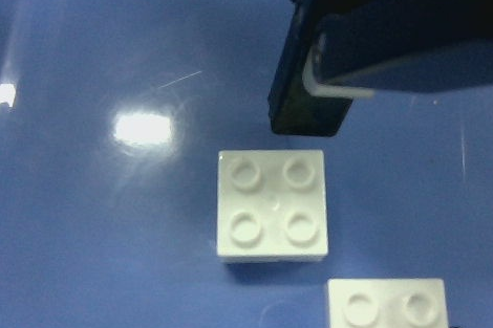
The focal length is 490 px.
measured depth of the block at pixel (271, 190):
14.4 centimeters.
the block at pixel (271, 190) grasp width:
3.2 centimeters.
